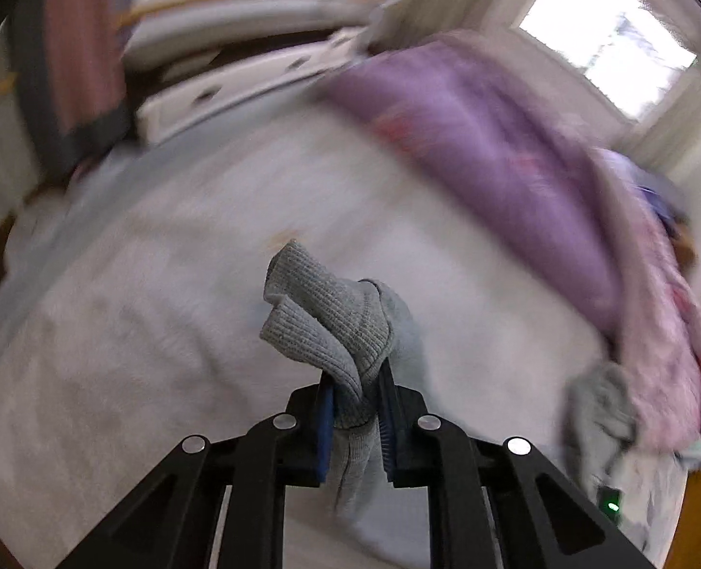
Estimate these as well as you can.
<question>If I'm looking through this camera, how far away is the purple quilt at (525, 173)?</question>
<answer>509mm</answer>
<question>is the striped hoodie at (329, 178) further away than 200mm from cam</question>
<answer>no striped hoodie in this image</answer>
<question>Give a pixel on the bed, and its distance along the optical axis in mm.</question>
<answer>(114, 342), 233mm</answer>
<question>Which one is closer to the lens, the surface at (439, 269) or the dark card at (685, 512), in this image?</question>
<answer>not in view</answer>
